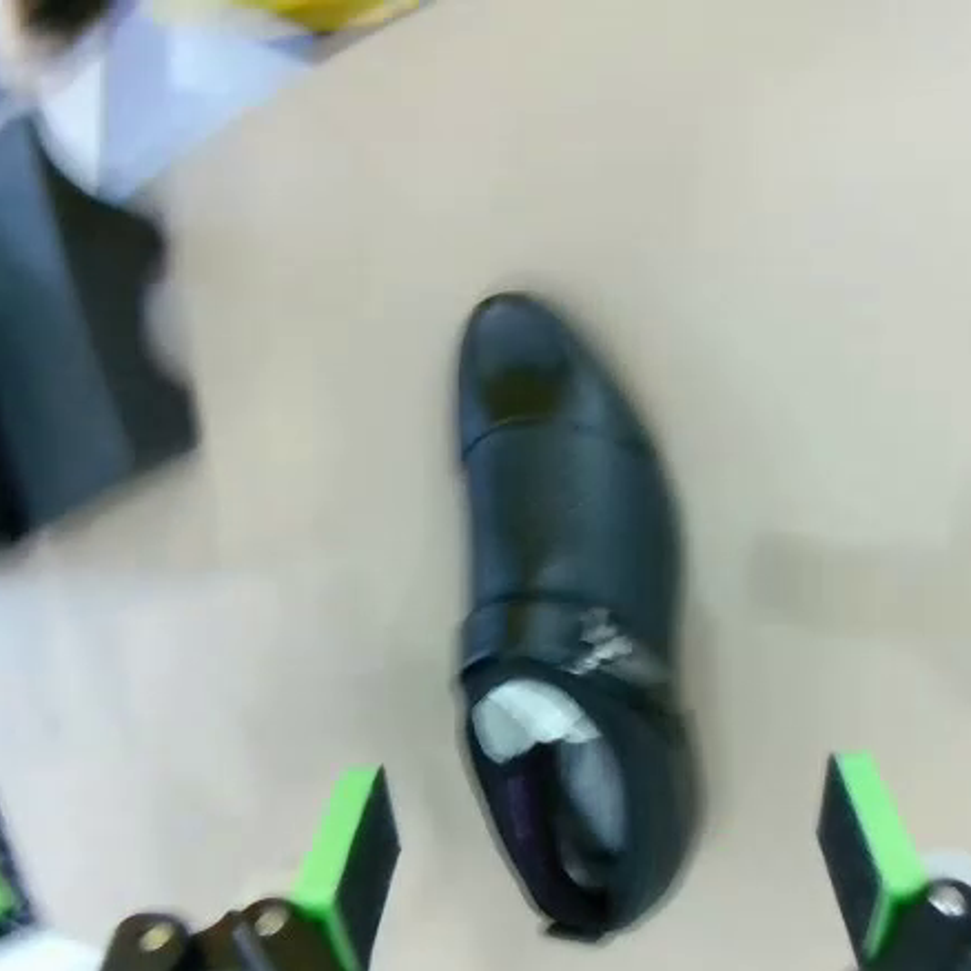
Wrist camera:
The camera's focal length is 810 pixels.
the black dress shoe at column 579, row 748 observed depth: 29.9 cm
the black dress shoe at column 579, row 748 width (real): 8.5 cm
